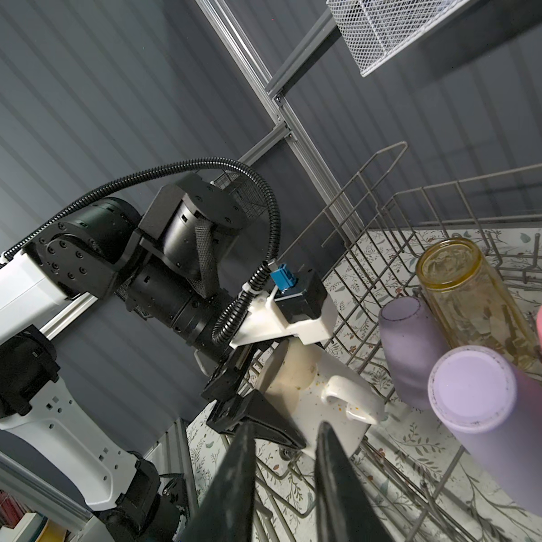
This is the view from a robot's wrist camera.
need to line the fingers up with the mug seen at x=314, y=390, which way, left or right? right
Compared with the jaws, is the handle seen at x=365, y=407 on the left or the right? right
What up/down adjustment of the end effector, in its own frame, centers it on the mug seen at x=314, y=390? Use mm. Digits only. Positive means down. 128
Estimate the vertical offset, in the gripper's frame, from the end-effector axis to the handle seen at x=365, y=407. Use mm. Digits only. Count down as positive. 128
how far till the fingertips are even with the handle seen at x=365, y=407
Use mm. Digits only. 114
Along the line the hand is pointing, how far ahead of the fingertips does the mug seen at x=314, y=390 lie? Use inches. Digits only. 5.2
